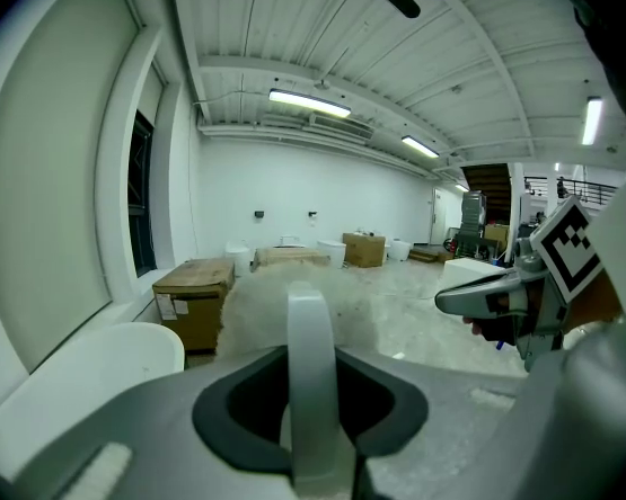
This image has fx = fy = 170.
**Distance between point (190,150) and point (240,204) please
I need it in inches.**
45.6 inches

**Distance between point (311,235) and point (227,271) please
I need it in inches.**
91.8 inches

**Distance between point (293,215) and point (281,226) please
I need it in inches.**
12.3 inches

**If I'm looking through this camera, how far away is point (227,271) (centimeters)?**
110.4 centimeters

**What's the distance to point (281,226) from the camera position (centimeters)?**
305.6 centimeters

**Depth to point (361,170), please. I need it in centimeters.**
348.6 centimeters

